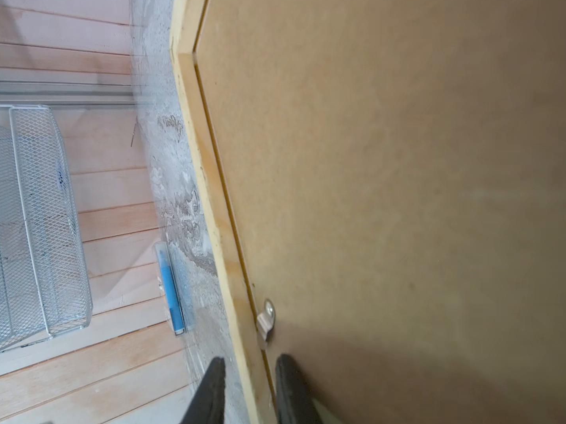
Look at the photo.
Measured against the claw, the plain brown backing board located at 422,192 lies right.
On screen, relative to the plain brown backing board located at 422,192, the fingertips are lower.
